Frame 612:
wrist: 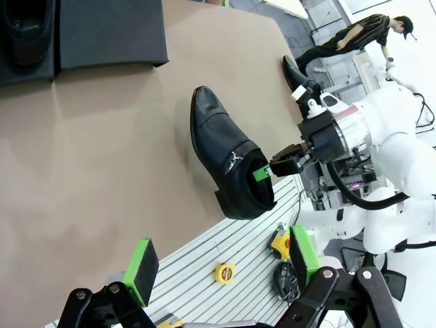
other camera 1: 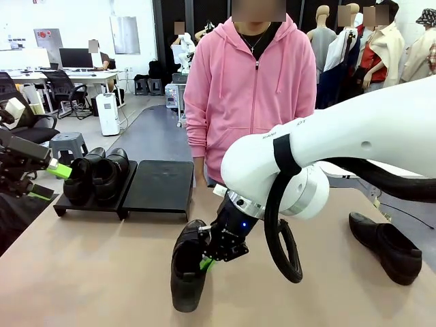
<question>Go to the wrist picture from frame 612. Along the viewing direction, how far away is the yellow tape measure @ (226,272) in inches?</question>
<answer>26.7 inches</answer>
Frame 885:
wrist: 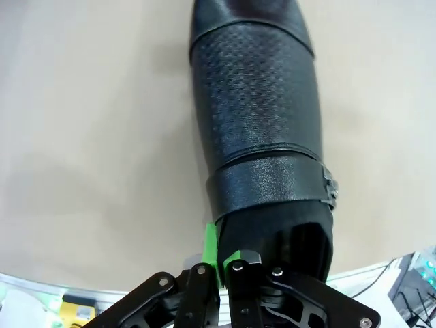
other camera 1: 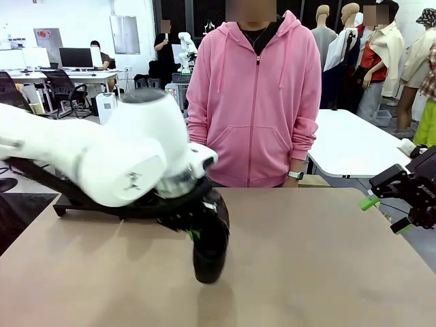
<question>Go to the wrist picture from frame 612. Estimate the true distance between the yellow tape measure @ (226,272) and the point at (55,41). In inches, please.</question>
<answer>27.3 inches</answer>
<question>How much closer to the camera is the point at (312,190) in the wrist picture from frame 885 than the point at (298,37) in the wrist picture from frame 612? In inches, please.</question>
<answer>130.9 inches</answer>
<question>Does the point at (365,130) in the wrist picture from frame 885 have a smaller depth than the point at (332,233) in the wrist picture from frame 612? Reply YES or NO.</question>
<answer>YES</answer>
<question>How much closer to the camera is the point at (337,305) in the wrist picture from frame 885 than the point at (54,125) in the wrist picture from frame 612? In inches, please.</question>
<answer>10.7 inches</answer>
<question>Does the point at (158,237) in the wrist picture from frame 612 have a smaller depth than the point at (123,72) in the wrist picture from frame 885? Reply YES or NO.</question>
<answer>NO</answer>
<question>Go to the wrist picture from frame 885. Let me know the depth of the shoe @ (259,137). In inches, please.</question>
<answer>4.6 inches</answer>
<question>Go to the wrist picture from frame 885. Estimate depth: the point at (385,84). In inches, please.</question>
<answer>7.6 inches</answer>
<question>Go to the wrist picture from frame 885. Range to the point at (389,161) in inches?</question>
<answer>8.8 inches</answer>
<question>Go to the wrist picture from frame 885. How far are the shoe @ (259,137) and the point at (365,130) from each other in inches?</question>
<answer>5.9 inches</answer>
